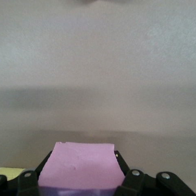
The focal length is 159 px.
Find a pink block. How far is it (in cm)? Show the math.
Location: (81, 171)
Endpoints: (45, 164), (120, 167)
Size in the image = √((120 - 45)² + (167 - 164)²) = 75 px
True size ≈ 6.0 cm
Distance from the camera = focal length × true size / size in the image = 159 × 6.0 / 75 = 12.7 cm
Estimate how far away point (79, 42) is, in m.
0.20
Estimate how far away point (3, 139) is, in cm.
23.9
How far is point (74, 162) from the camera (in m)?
0.13
